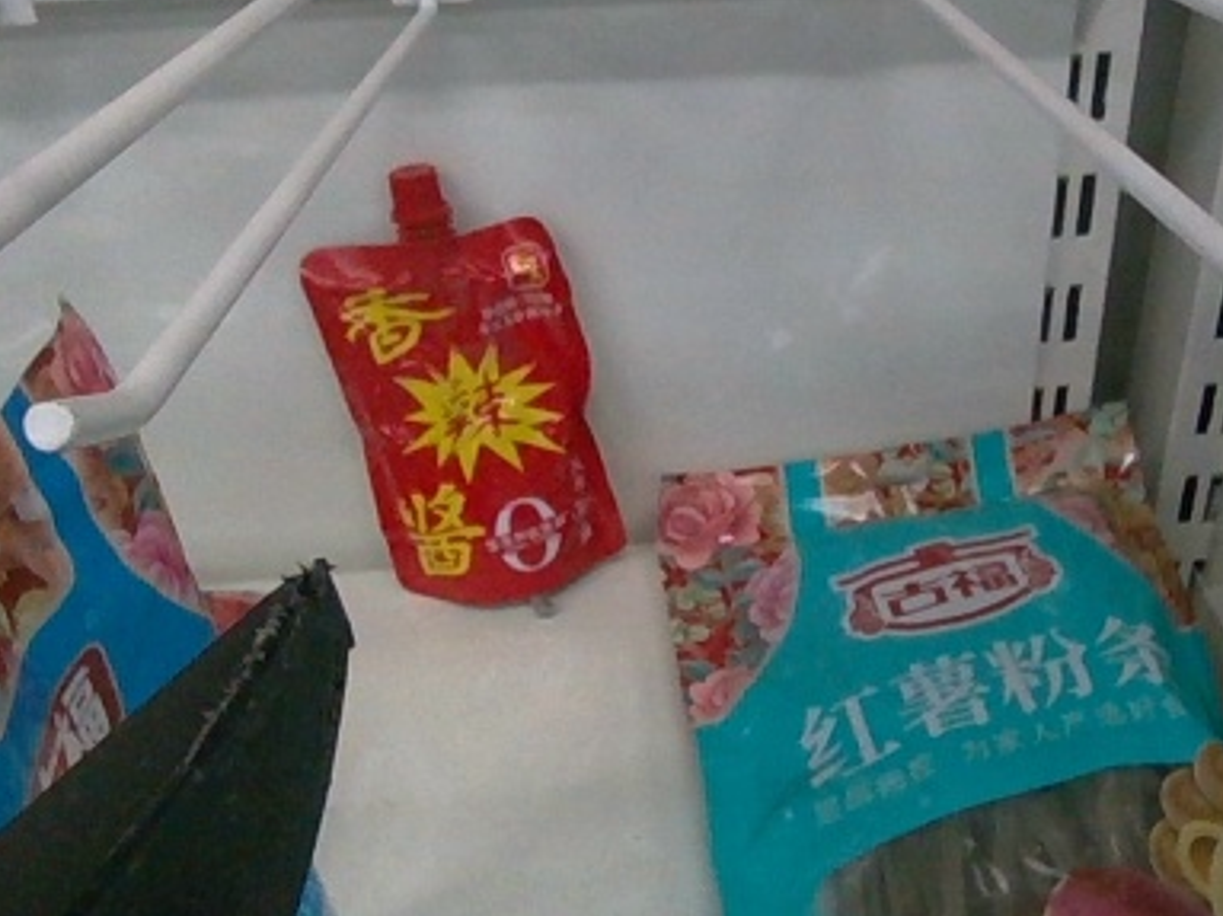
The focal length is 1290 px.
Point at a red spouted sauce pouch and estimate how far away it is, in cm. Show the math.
Pixel: (461, 397)
Opposite edges: (355, 420), (585, 344)
Size in pixels = √((585 - 355)² + (420 - 344)²) = 242 px
Real size ≈ 9.1 cm
Depth = focal length × real size / size in pixels = 1290 × 9.1 / 242 = 48.5 cm
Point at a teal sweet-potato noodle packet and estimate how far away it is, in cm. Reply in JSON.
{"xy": [1010, 789], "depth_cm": 37.4}
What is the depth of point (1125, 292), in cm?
55.5
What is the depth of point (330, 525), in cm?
52.3
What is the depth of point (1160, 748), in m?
0.379
